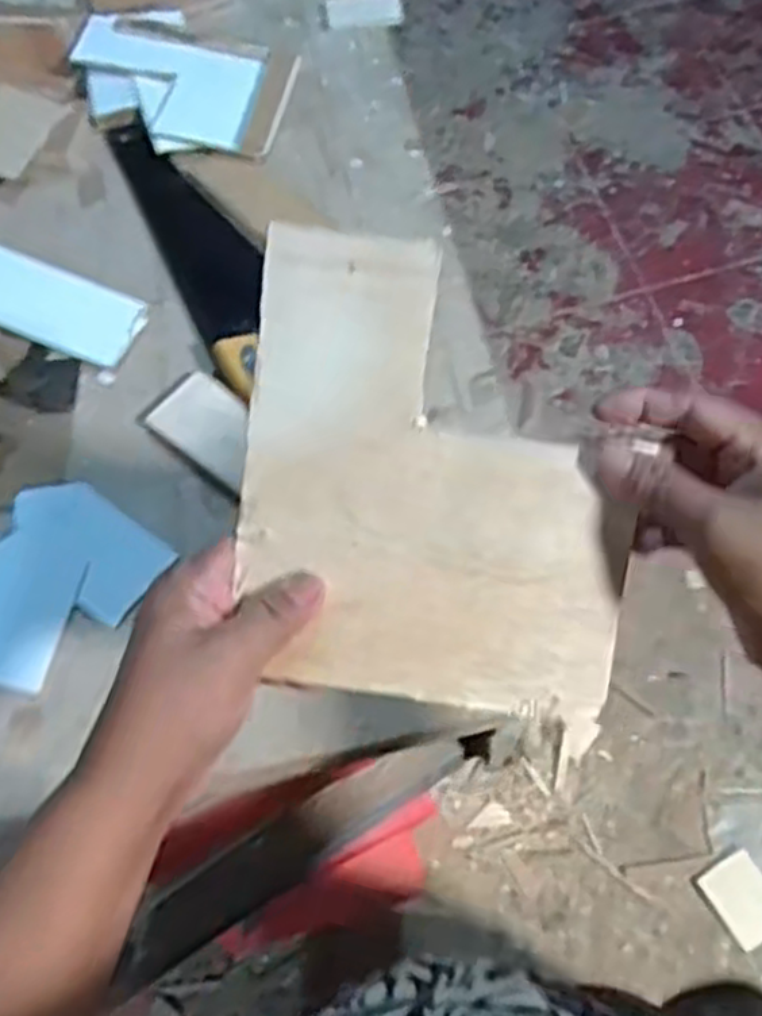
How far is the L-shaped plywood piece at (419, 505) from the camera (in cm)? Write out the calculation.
Edge pixels: (432, 244), (432, 704)
True span ≈ 19.3 cm
Apparent span = 704 − 244 = 460 px
Focal length ≈ 960 px
Depth = focal length × true span ÷ apparent span = 960 × 19.3 ÷ 460 = 40.3 cm
